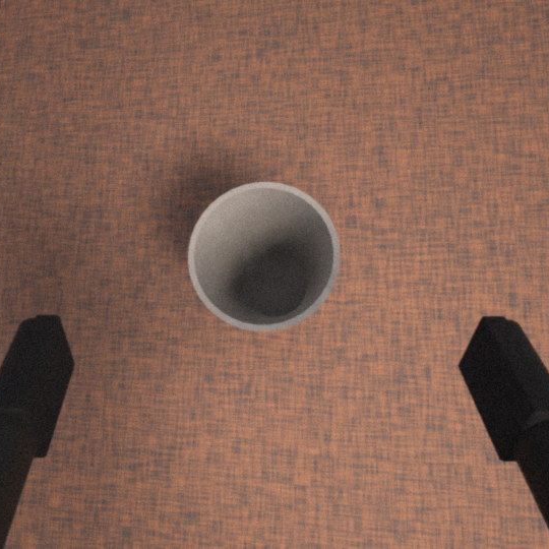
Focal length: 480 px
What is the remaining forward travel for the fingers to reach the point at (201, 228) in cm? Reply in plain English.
10.4cm from the fingertips.
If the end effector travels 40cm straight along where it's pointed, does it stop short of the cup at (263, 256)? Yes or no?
no
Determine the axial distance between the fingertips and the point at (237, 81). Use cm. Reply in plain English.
Something like 27.8cm.
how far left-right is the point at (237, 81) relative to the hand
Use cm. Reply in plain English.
0.5cm left, approximately.
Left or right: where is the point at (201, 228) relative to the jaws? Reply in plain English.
Left, judging by the image.
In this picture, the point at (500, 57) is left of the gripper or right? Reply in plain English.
Right, as far as I can tell.
